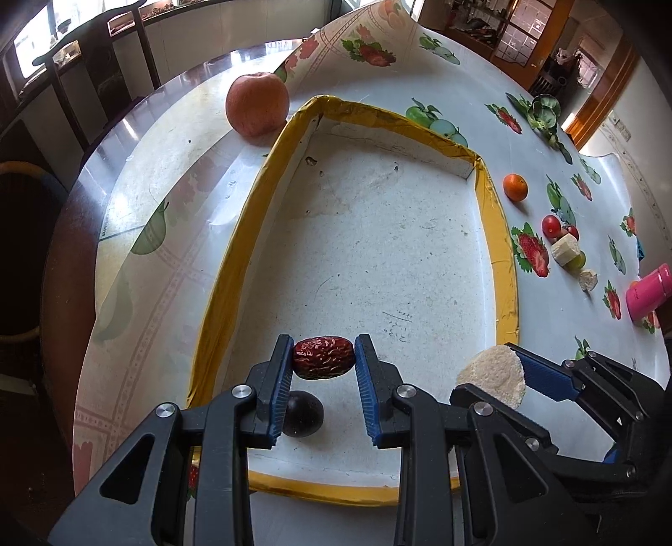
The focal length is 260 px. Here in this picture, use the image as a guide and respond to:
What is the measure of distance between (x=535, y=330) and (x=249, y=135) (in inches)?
13.84

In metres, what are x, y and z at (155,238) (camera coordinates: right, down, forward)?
(-0.116, -0.026, 0.152)

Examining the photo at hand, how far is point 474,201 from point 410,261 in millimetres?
114

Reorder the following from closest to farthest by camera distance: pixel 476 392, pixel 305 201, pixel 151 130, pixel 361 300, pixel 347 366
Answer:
pixel 476 392
pixel 347 366
pixel 361 300
pixel 305 201
pixel 151 130

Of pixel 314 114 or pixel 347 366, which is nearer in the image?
pixel 347 366

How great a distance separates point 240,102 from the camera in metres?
0.20

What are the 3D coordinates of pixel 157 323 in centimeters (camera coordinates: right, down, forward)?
(-11.1, 3.2, 14.5)

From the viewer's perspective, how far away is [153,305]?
0.15m

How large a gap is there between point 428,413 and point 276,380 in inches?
2.08

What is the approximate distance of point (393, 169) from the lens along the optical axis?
0.23 metres

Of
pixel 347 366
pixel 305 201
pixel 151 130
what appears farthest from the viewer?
pixel 151 130

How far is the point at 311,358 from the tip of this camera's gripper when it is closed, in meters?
0.02

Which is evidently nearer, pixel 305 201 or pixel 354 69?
pixel 305 201

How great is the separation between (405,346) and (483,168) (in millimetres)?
195

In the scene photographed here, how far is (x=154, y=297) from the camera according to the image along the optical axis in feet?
0.48

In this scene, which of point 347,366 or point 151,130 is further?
point 151,130

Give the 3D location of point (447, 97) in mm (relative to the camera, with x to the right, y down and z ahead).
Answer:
(190, -270, 290)

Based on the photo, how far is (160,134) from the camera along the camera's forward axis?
0.28 m

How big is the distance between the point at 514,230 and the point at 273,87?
0.990ft

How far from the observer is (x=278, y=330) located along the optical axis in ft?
0.53

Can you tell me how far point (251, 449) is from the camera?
0.13 meters

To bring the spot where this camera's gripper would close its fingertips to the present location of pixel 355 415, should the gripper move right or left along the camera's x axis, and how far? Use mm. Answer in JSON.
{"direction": "right", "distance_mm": 20}

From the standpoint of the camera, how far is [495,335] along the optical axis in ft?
0.53

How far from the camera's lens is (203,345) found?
11.2 cm

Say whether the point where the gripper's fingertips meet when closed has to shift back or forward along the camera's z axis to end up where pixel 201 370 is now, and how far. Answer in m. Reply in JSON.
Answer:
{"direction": "back", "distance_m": 0.022}

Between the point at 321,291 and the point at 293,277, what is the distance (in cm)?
2.1

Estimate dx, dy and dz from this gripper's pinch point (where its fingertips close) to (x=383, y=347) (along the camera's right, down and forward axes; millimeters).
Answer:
(41, 13, 33)
